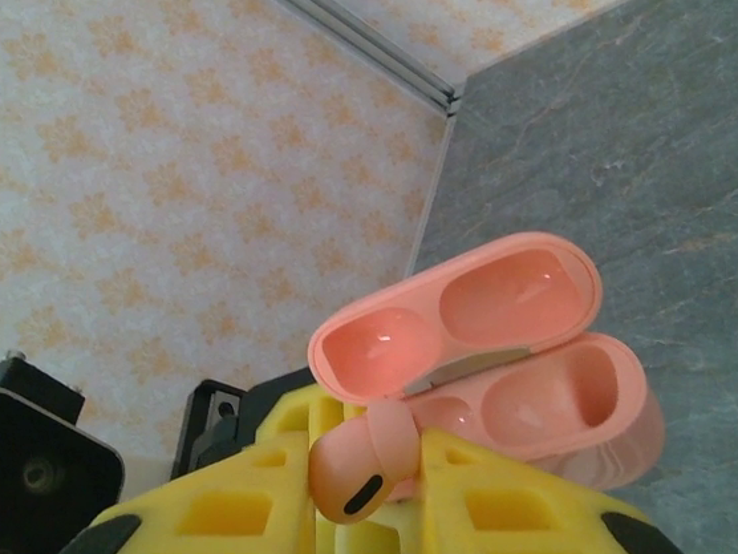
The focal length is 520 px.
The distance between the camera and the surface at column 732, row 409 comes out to 367 mm.
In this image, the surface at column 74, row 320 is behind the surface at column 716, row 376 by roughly 217 mm.
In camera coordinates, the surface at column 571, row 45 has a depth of 635 mm.
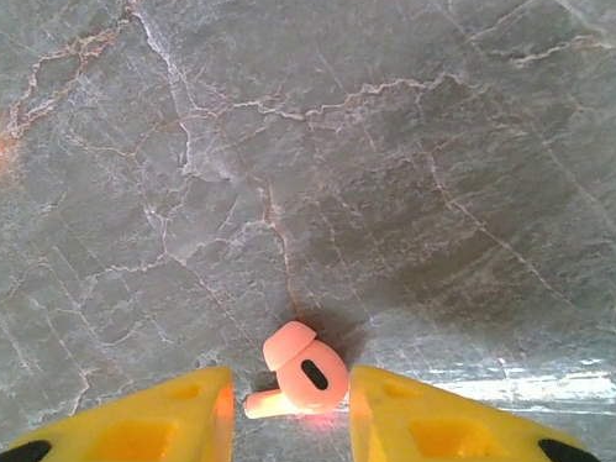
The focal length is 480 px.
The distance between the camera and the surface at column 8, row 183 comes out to 138 mm.
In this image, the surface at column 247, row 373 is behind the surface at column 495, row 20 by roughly 42 mm.
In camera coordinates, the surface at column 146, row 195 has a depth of 123 mm.
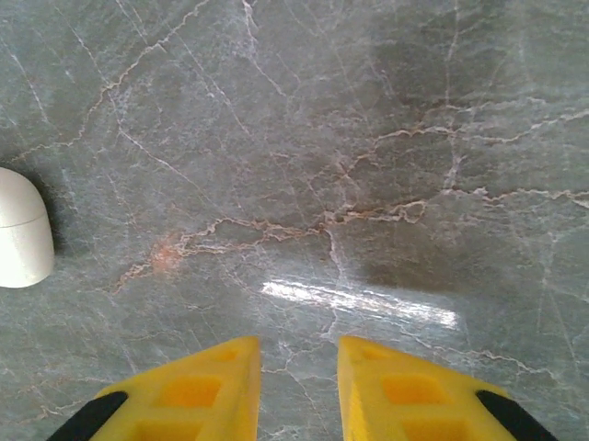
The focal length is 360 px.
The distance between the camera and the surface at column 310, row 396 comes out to 131 mm.
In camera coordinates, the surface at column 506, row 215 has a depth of 87 mm.
